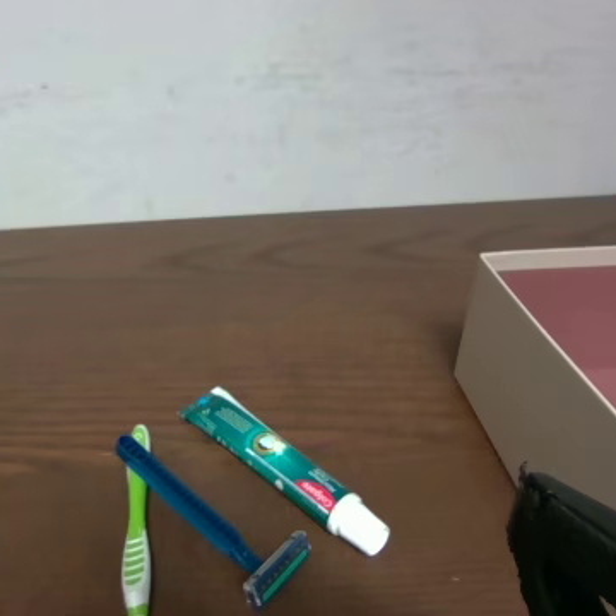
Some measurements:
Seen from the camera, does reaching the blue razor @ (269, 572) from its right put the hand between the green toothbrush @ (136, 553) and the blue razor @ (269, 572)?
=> No.
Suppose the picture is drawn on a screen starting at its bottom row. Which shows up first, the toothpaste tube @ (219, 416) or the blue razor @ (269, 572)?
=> The blue razor.
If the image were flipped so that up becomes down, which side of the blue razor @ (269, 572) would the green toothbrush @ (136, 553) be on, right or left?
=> Left.
